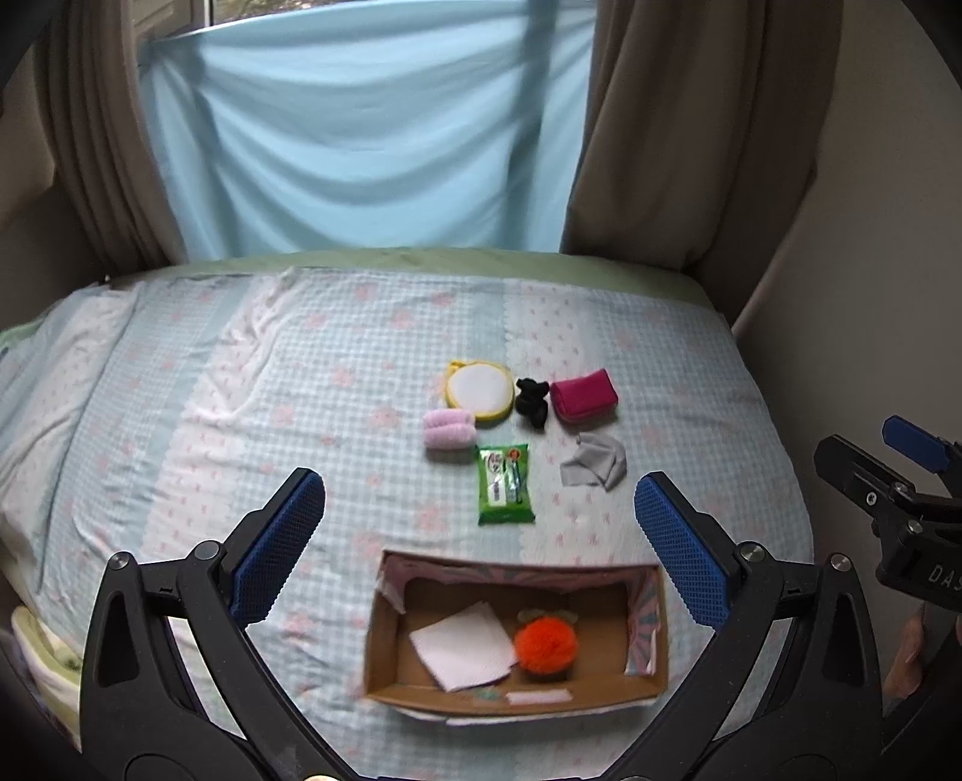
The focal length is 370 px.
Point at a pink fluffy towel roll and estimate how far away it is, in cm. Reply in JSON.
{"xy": [449, 429], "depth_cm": 49.2}
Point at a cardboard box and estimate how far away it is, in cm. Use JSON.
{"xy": [619, 665], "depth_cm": 32.6}
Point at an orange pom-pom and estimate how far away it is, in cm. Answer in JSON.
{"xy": [546, 646], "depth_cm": 31.2}
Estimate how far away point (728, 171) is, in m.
0.593
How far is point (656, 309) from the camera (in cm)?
72.1
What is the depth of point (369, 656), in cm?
26.6
